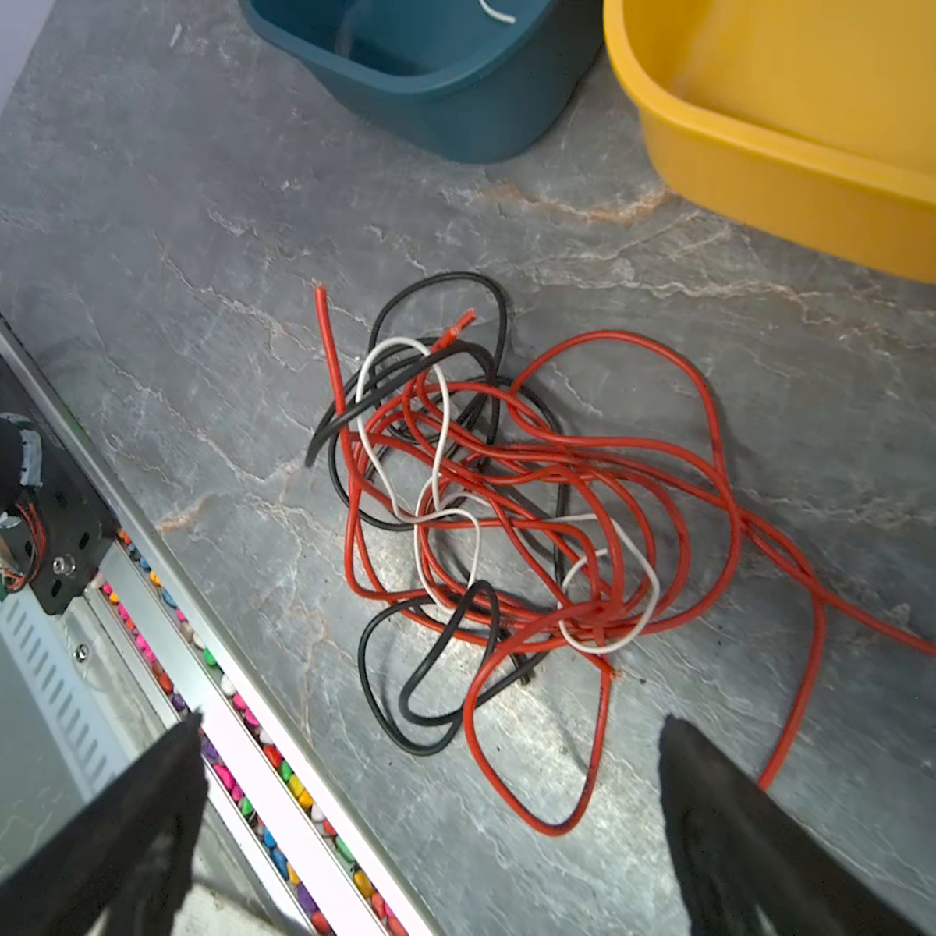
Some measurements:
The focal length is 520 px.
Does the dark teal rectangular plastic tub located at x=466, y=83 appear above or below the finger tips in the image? above
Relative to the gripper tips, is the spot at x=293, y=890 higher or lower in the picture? lower
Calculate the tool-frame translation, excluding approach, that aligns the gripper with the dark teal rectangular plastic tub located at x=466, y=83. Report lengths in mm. right by 15 mm and up by 112 mm
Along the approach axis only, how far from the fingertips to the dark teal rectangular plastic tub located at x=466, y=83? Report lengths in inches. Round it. 6 in
